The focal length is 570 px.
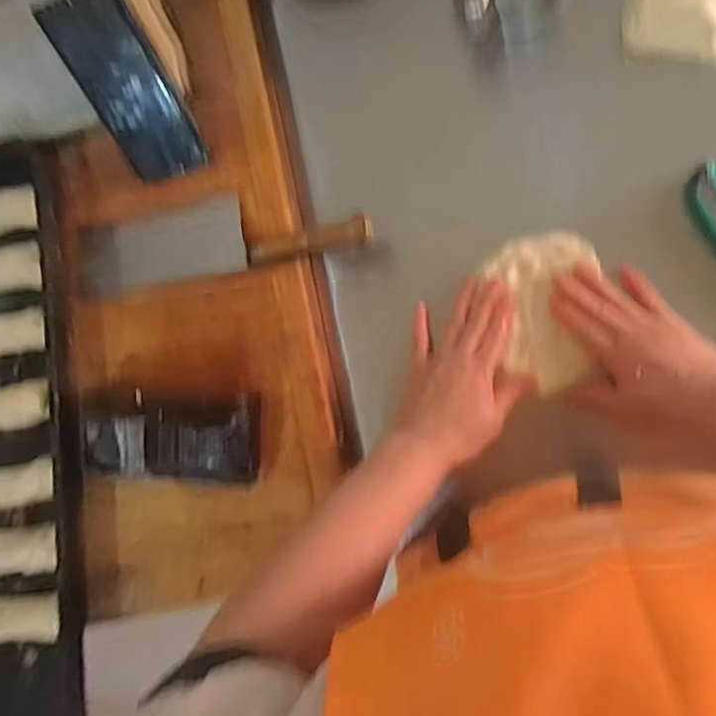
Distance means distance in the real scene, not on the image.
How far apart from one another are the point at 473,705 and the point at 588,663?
0.04 metres

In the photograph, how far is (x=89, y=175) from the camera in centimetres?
62.1

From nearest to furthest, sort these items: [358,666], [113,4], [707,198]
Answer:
[358,666] < [707,198] < [113,4]

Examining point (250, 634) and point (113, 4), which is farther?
point (113, 4)

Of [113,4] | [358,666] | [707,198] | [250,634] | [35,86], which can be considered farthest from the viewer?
[35,86]

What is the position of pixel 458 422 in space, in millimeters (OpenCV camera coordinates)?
(86, 52, 466)

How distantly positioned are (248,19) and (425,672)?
1.917 ft

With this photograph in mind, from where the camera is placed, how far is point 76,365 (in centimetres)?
60.6

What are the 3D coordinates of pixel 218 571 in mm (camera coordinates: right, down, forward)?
(-122, 194, 571)

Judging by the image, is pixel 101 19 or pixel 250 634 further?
pixel 101 19

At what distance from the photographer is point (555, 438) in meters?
0.60

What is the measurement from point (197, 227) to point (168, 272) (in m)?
0.05

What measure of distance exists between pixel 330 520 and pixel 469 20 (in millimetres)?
439

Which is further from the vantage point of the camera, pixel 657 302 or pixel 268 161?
pixel 268 161

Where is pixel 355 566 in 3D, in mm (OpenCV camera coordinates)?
(2, 136, 393)

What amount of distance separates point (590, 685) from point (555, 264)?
37.8 centimetres

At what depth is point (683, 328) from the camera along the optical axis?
451 millimetres

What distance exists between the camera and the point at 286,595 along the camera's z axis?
37.4 centimetres

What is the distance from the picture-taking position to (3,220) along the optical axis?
63.4 centimetres

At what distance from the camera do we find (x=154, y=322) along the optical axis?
59.1cm

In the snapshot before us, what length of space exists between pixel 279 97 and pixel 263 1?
0.367ft

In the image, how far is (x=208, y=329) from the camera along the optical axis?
56.7 centimetres

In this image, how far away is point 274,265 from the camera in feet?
1.77
